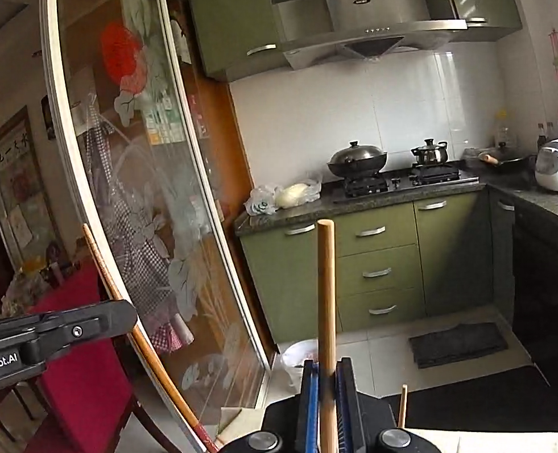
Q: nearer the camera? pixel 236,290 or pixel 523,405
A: pixel 523,405
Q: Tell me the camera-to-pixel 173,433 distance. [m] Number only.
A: 1.50
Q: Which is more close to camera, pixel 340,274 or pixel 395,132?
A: pixel 340,274
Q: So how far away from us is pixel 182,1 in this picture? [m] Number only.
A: 1.66
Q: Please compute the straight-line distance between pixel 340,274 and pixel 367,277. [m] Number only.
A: 0.14
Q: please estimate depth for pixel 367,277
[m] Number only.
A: 1.73
